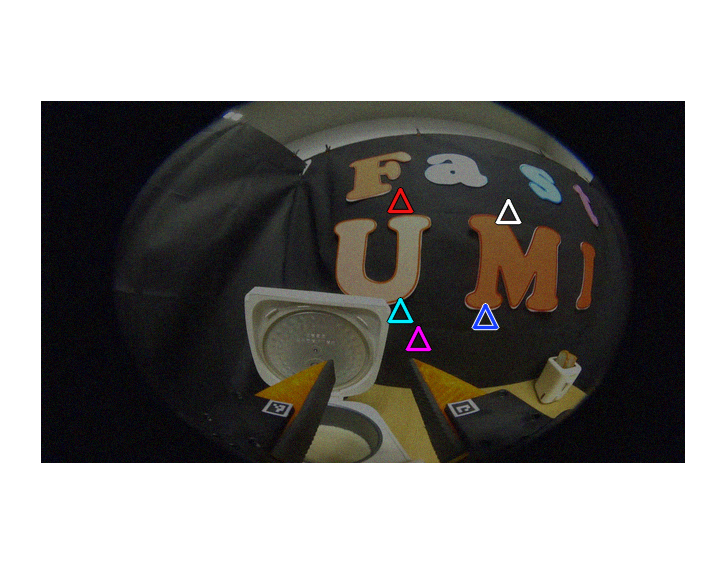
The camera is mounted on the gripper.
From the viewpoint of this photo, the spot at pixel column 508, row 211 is 36.3 centimetres away.
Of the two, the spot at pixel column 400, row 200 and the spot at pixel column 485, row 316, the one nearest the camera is the spot at pixel column 485, row 316.
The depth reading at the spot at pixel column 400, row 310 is 52.3 centimetres.
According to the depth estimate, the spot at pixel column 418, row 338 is 50.4 centimetres from the camera.
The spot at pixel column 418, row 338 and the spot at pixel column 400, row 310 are 12.1 centimetres apart.
